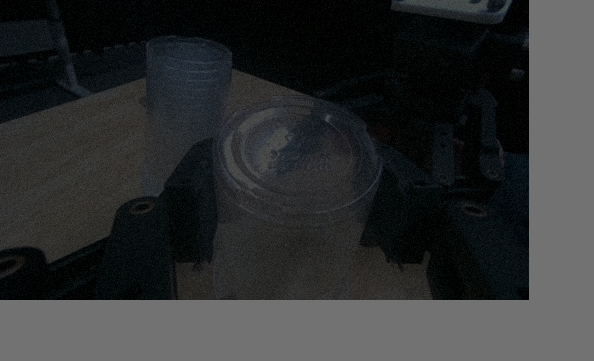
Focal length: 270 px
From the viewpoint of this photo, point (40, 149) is 334 millimetres away.
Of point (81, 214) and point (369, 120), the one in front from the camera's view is point (369, 120).
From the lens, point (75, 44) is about 1994 millimetres away.
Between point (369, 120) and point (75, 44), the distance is 2452 millimetres.
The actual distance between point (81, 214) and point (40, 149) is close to 133 millimetres.
